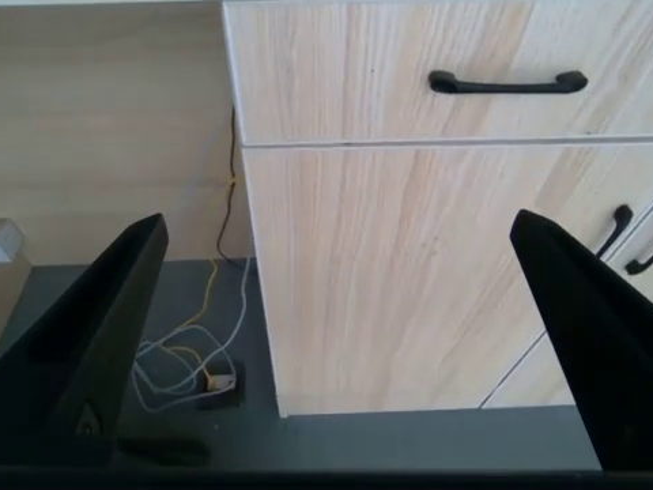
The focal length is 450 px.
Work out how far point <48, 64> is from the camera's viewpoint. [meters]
That's 0.847 meters.
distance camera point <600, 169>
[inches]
I'd estimate 18.8 inches.
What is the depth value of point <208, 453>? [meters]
Roughly 1.078 meters from the viewpoint.
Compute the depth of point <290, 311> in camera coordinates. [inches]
Around 25.8 inches.
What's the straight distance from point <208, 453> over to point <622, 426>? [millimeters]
Just about 1149 millimeters.
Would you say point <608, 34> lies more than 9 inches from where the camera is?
yes
